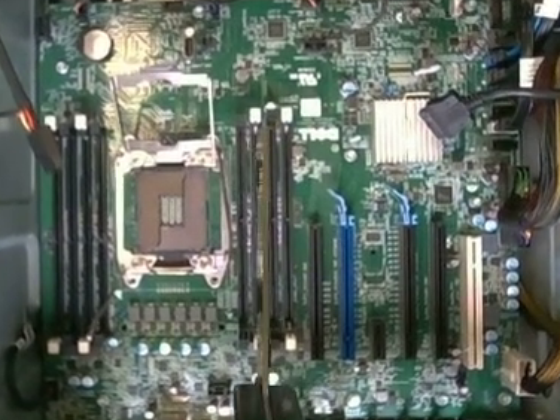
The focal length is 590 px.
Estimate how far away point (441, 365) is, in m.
0.396
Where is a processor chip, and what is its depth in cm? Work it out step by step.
Location: (170, 191)
Edges: (172, 166), (172, 253)
Apparent size = 253 - 166 = 87 px
Physical size ≈ 6.0 cm
Distance from the camera = focal length * physical size / apparent size = 590 * 6.0 / 87 = 40.7 cm
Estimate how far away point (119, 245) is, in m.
0.405
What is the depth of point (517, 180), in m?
0.361
